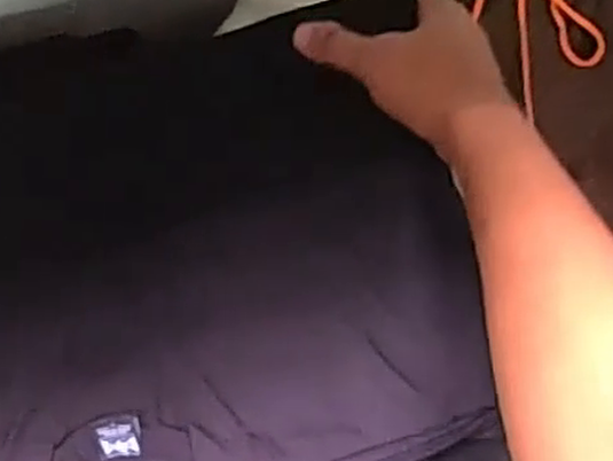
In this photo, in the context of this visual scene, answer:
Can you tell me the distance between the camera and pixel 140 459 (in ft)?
1.837

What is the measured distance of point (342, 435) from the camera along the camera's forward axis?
0.545 m

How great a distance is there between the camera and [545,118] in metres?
0.786

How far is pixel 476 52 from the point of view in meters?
0.518

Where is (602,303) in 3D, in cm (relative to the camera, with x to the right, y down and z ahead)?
(13.4, 3.5, 40.5)

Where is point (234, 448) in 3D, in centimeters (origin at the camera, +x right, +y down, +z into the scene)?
(-5.2, 15.6, 55.6)

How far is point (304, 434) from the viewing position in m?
0.552

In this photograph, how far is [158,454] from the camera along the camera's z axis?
56.0 centimetres

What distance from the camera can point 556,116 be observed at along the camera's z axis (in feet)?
2.581

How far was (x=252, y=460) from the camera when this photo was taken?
55.4cm

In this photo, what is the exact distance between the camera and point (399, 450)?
0.540 m

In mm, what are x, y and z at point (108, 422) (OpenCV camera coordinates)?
(-146, 143, 564)

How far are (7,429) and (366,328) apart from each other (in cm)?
27.6

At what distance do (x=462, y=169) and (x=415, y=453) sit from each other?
7.53 inches

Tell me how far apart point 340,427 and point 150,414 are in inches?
5.40
